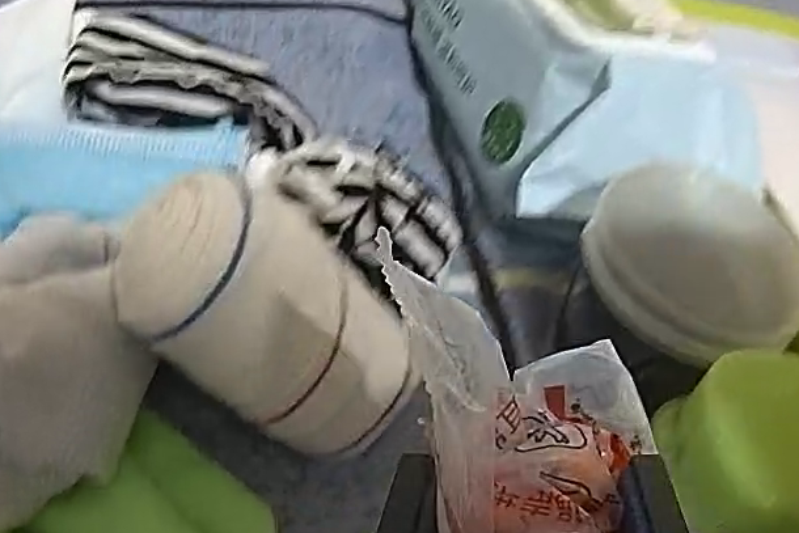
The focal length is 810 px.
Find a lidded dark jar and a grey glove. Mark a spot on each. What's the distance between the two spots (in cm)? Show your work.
Lidded dark jar: at (693, 262), depth ≈ 22.2 cm
Grey glove: at (5, 354), depth ≈ 14.7 cm
Difference in the image plane ≈ 16.0 cm
Depth difference = 22.2 − 14.7 = 7.5 cm
Total distance = √(difference in the image plane² + depth difference²) = √(16.0² + 7.5²) = 17.7 cm
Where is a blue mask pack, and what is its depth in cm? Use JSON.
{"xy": [97, 164], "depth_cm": 20.6}
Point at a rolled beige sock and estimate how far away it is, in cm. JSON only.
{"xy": [267, 301], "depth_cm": 16.3}
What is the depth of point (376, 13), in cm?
36.0
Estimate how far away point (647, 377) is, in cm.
22.1
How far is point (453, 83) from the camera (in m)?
0.316
